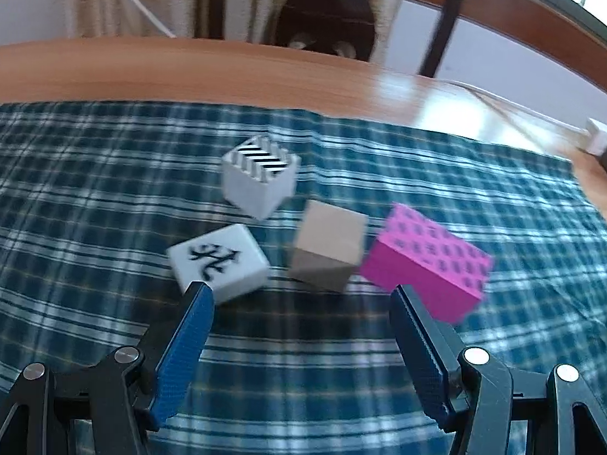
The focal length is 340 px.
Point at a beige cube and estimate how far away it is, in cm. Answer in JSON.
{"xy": [330, 242], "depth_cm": 14.9}
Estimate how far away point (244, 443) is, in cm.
10.7
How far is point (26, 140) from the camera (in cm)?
19.8
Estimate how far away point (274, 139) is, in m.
0.24
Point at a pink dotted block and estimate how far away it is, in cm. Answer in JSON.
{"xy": [415, 252], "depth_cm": 14.9}
